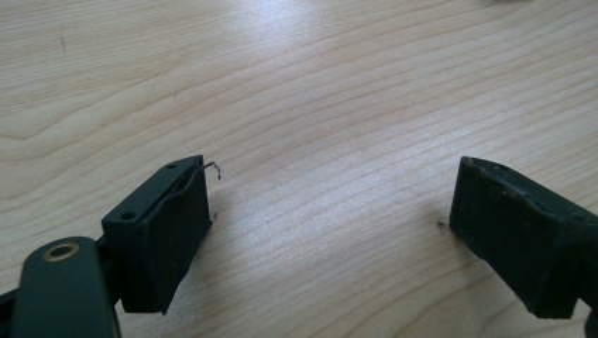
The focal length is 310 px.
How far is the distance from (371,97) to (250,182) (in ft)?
0.197

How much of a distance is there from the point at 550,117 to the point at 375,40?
78 mm

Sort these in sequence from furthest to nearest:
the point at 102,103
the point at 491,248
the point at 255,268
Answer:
the point at 102,103 → the point at 255,268 → the point at 491,248

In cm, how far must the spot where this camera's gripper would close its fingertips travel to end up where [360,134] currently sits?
2.1

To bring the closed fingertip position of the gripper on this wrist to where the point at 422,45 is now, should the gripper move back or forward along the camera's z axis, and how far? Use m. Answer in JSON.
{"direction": "forward", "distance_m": 0.026}

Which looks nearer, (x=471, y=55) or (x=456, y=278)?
(x=456, y=278)

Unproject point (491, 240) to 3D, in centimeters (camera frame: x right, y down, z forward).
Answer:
(4.7, 1.7, 7.4)

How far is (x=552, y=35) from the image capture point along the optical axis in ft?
0.461

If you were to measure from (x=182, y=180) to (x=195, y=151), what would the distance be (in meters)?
0.037

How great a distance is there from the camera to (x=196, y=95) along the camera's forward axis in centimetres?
12.6

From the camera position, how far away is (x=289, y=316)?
90 millimetres

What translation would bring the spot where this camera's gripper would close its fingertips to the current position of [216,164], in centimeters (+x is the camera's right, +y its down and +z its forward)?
(-4.0, -0.4, 0.0)

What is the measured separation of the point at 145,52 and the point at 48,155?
0.058 meters

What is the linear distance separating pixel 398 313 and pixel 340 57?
0.103 metres

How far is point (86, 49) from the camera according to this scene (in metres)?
0.138

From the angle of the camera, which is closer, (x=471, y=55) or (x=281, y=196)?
(x=281, y=196)

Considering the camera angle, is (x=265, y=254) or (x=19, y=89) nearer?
(x=265, y=254)

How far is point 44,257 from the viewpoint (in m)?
0.060

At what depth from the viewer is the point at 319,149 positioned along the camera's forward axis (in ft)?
0.376

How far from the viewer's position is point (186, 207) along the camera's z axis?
0.257ft

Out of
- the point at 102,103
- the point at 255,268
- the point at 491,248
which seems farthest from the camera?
the point at 102,103

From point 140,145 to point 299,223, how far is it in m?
0.067

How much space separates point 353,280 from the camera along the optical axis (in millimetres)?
94

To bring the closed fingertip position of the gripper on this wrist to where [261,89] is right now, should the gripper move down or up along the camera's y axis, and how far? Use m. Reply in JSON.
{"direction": "up", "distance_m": 0.035}

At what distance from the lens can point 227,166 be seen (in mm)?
112

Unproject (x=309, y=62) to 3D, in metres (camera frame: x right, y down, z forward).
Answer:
(0.005, -0.047, 0.134)

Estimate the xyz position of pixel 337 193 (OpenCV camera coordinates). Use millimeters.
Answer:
(13, 9, 107)
